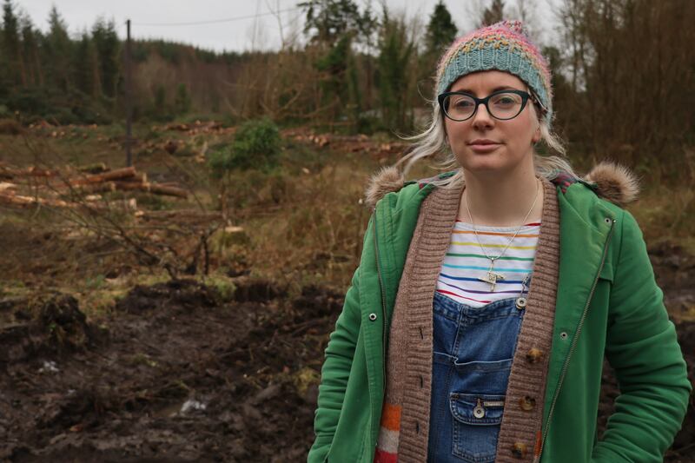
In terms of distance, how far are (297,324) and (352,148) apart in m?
15.5

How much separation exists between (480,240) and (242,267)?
23.4 ft

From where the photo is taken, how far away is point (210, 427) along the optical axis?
14.4ft

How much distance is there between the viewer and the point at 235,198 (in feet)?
36.8

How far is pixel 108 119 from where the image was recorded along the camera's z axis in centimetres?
3094

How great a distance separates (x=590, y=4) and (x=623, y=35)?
110 cm

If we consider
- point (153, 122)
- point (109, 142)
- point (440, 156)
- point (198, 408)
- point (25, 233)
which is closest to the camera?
point (440, 156)

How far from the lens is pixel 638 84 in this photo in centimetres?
1302

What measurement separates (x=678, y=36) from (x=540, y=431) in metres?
13.2

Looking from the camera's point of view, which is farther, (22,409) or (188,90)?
(188,90)

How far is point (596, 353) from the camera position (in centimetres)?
157

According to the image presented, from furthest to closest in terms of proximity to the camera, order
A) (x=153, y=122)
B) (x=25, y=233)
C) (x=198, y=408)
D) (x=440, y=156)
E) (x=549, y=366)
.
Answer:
1. (x=153, y=122)
2. (x=25, y=233)
3. (x=198, y=408)
4. (x=440, y=156)
5. (x=549, y=366)

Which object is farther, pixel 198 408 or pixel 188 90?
pixel 188 90

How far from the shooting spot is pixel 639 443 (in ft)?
5.20

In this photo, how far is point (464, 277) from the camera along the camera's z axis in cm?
169

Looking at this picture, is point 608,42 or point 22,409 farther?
point 608,42

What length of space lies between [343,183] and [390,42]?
18121mm

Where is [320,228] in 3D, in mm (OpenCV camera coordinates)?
(-367, -35, 9039)

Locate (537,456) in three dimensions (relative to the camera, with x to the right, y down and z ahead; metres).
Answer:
(0.44, 0.52, 1.57)

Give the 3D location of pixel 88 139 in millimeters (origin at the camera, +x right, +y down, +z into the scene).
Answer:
(-10547, -3745, 27391)

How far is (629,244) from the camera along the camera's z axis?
1.61 meters

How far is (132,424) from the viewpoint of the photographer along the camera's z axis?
175 inches

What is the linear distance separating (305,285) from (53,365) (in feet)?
9.06
